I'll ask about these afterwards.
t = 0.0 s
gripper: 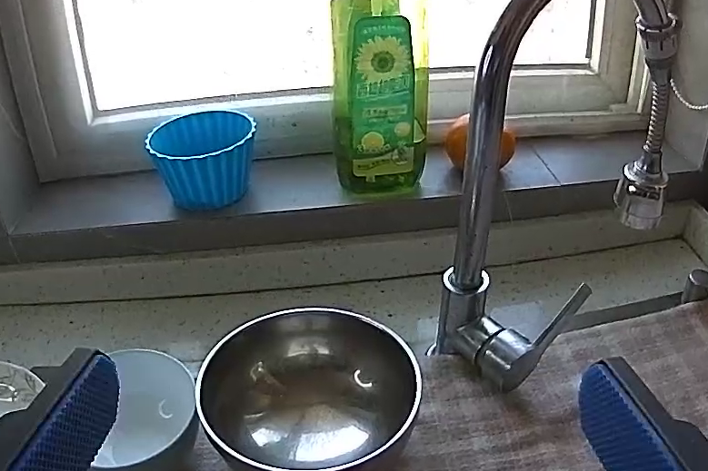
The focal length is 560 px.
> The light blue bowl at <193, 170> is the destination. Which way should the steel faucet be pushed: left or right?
left
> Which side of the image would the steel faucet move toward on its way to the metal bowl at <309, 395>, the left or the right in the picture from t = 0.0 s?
left
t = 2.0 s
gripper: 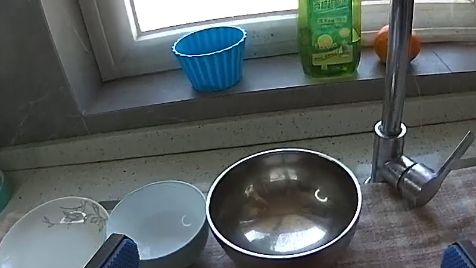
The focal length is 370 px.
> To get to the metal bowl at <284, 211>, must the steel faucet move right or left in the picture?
left
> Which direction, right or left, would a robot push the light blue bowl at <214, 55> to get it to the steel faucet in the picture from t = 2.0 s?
right
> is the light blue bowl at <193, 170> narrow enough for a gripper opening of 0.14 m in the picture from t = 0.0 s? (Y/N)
Y
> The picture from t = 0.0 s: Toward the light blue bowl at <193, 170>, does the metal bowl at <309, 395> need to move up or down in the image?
up
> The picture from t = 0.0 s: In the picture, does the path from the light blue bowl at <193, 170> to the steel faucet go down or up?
down
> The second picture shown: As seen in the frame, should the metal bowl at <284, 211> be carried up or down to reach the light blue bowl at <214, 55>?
up
